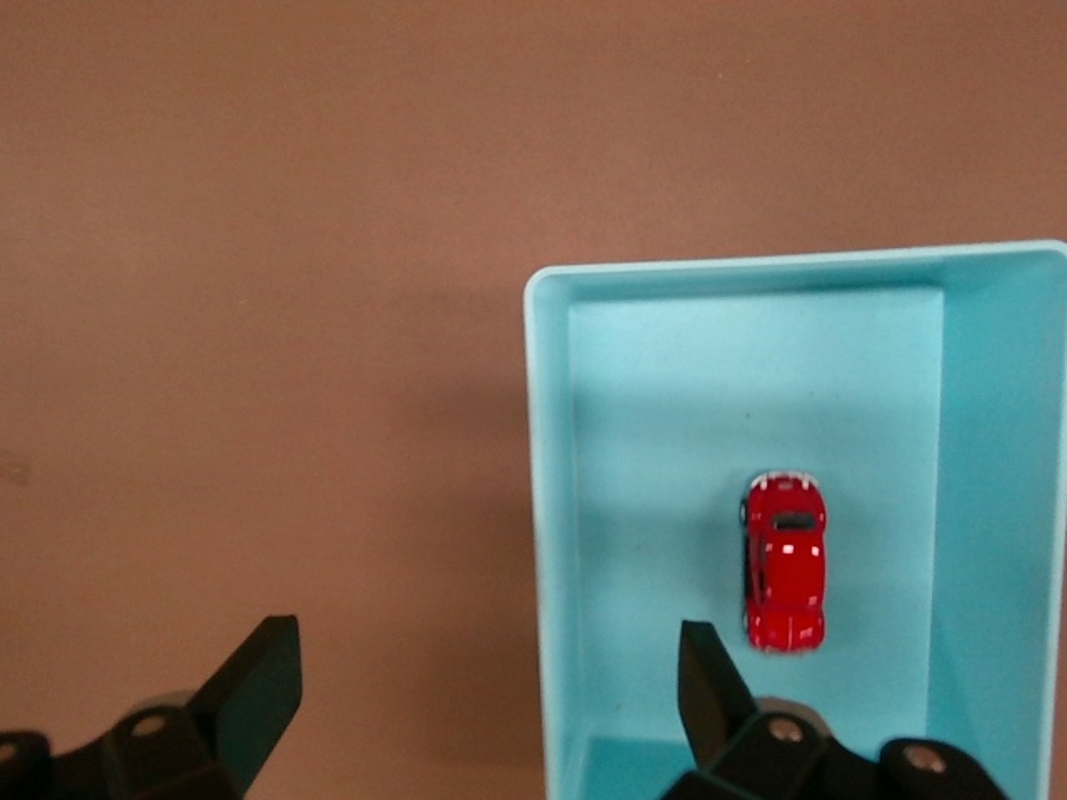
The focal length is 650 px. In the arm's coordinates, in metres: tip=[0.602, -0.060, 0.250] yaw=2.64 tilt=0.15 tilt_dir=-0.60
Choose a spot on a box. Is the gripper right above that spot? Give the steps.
Box: pixel (894, 374)
Going straight down, the gripper lands at: (577, 455)
Offset right in the picture ≈ 0.189 m
Offset up in the picture ≈ 0.051 m
Picture right, in the arm's axes = (cos(yaw), sin(yaw)) = (cos(2.64), sin(2.64)) = (-0.877, 0.481)
Picture up, in the arm's axes = (-sin(yaw), cos(yaw)) = (-0.481, -0.877)
Move = offset right × picture right + offset up × picture up = 0.189 × (-0.877, 0.481) + 0.051 × (-0.481, -0.877) = (-0.190, 0.046) m
Goal = tip + move = (0.602, -0.060) + (-0.190, 0.046) = (0.412, -0.014) m
Length of the move = √((-0.190)² + 0.046²) = 0.195 m
Lined up (within 0.02 m)? 0.195 ≥ 0.02, so no
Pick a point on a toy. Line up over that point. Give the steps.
Toy: pixel (784, 509)
Going straight down, the gripper lands at: (577, 455)
Offset right in the picture ≈ 0.121 m
Offset up in the picture ≈ -0.024 m
Picture right, in the arm's axes = (cos(yaw), sin(yaw)) = (cos(2.64), sin(2.64)) = (-0.877, 0.481)
Picture up, in the arm's axes = (-sin(yaw), cos(yaw)) = (-0.481, -0.877)
Move = offset right × picture right + offset up × picture up = 0.121 × (-0.877, 0.481) + (-0.024) × (-0.481, -0.877) = (-0.095, 0.079) m
Goal = tip + move = (0.602, -0.060) + (-0.095, 0.079) = (0.507, 0.019) m
Length of the move = √((-0.095)² + 0.079²) = 0.124 m
Lined up to begin with (within 0.02 m)? 0.124 ≥ 0.02, so no
